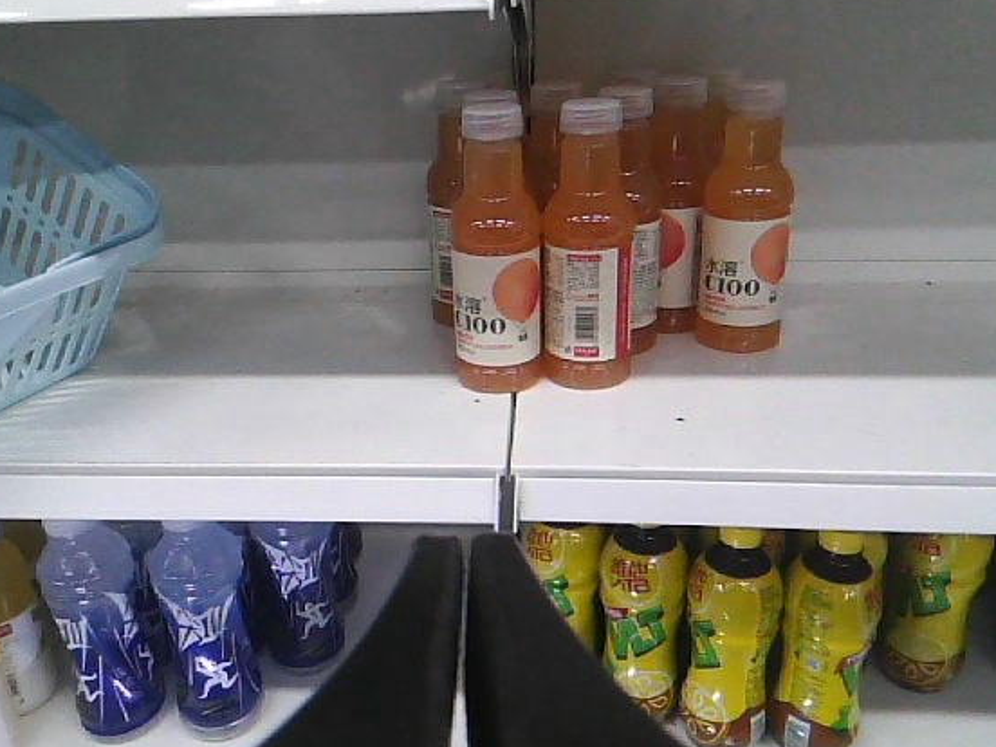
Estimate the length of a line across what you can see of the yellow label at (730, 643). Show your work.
True size ≈ 5.6 cm
Edges: (691, 638), (770, 648)
Size in the image = √((770 - 691)² + (648 - 638)²) = 80 px
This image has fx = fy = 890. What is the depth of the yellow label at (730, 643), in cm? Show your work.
Distance from the camera = focal length · true size / size in the image = 890 · 5.6 / 80 = 62.3 cm
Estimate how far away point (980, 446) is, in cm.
54.4
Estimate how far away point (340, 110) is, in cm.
80.1
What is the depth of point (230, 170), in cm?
83.4
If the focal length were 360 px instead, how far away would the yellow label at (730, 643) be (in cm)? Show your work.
Distance from the camera = focal length · true size / size in the image = 360 · 5.6 / 80 = 25.2 cm
